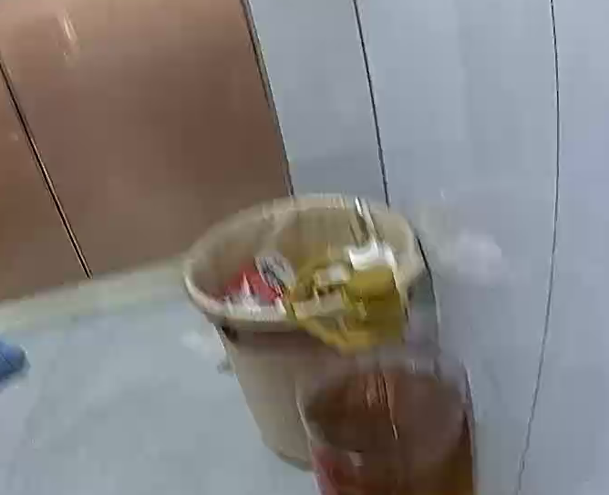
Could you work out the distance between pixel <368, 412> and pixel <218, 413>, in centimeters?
39.0 centimeters
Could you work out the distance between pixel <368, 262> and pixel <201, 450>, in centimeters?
36.9 centimeters
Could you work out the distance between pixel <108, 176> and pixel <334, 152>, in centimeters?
44.2 centimeters
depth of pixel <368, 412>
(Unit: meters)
0.504 meters
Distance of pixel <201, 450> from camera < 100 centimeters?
Yep
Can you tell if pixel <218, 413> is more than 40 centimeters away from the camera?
Yep
